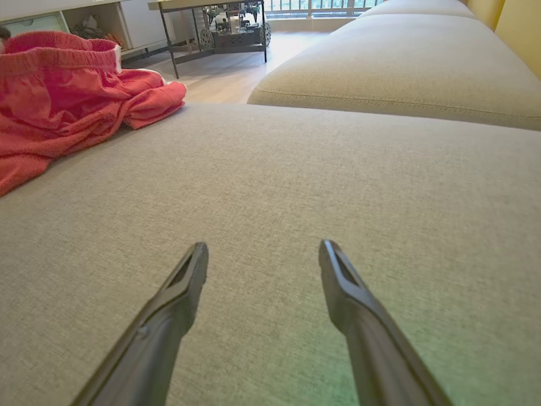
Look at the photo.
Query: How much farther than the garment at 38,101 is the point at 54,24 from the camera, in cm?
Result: 152.4 centimeters
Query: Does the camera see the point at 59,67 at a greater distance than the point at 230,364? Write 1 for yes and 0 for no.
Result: 1
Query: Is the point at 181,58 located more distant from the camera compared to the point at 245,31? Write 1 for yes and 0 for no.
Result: 0
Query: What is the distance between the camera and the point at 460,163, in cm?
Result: 22.0 centimeters
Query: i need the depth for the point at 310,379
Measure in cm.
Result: 10.7 centimeters
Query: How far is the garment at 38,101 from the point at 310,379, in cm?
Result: 31.7 centimeters
